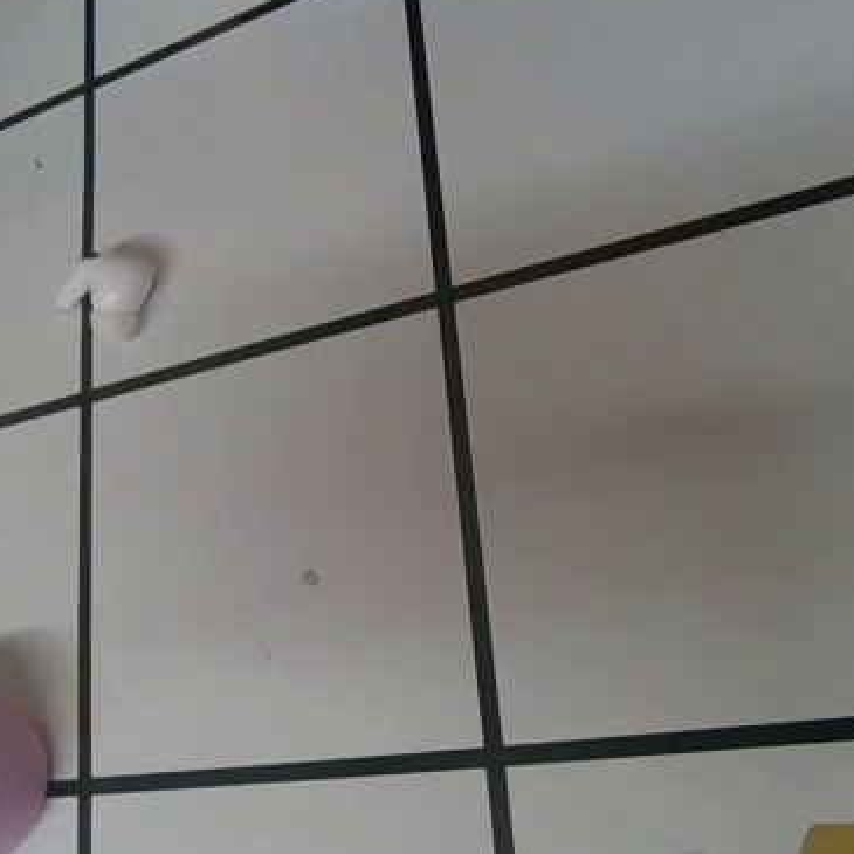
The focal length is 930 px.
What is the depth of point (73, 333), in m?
0.25
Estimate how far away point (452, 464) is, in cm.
19.7
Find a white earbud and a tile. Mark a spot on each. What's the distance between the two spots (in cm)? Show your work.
White earbud: pixel (118, 281), depth ≈ 23.8 cm
Tile: pixel (761, 499), depth ≈ 17.0 cm
Difference across the image ≈ 14.6 cm
Depth difference = 23.8 − 17.0 = 6.8 cm
Distance = √(difference across the image² + depth difference²) = √(14.6² + 6.8²) = 16.1 cm
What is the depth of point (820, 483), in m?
0.17
